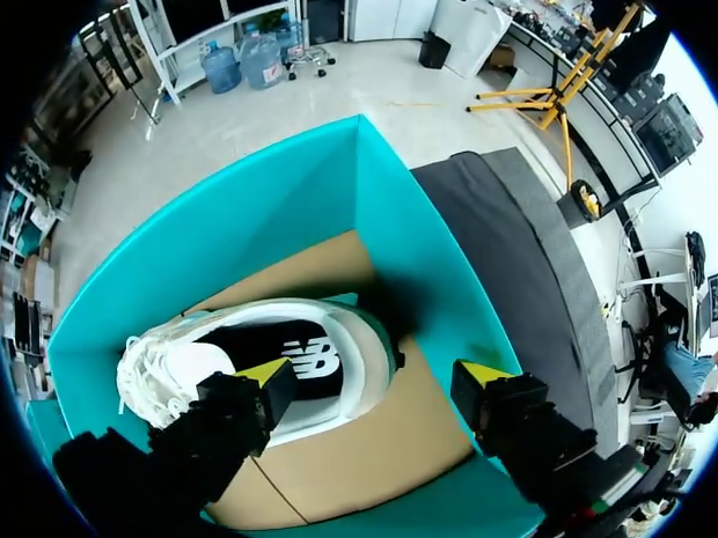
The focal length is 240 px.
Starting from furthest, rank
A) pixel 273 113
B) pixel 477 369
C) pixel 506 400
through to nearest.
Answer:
pixel 273 113, pixel 477 369, pixel 506 400

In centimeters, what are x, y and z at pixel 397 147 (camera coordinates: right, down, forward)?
(20.4, -66.9, 120.6)

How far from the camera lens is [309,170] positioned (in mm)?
134

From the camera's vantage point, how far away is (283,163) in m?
0.12

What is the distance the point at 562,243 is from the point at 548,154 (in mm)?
1792

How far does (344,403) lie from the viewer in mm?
99

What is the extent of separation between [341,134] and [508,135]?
1.84 metres

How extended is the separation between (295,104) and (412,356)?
5.357 ft

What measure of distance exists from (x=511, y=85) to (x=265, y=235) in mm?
2440

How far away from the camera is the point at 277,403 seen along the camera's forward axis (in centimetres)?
9.1

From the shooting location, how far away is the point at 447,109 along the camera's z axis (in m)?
1.33

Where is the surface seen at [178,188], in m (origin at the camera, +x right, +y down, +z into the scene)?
(-1.083, -0.484, 1.102)

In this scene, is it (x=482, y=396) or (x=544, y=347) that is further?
(x=544, y=347)

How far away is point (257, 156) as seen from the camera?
0.10 meters

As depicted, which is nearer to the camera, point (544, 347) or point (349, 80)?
point (544, 347)

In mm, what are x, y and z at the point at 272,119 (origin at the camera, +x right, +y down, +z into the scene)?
(-547, -923, 1237)

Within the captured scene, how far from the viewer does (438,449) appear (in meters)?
0.19

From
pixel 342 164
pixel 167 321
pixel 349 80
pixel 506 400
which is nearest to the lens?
pixel 506 400

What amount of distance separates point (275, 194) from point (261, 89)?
1867 millimetres

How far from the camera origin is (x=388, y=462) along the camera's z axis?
18.4cm

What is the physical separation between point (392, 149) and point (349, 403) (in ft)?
0.39

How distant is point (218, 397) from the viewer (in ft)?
0.21

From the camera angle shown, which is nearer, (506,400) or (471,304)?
(506,400)
